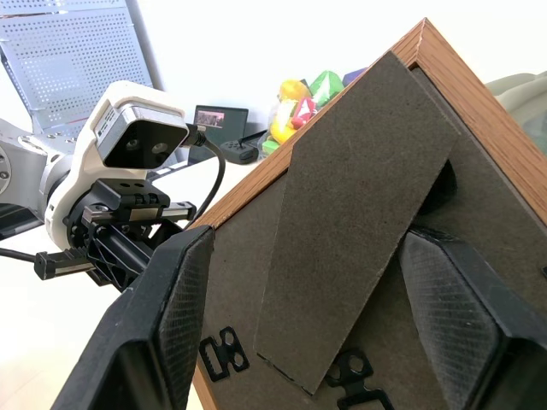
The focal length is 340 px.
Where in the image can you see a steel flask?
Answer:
no steel flask visible
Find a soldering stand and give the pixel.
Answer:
no soldering stand in view
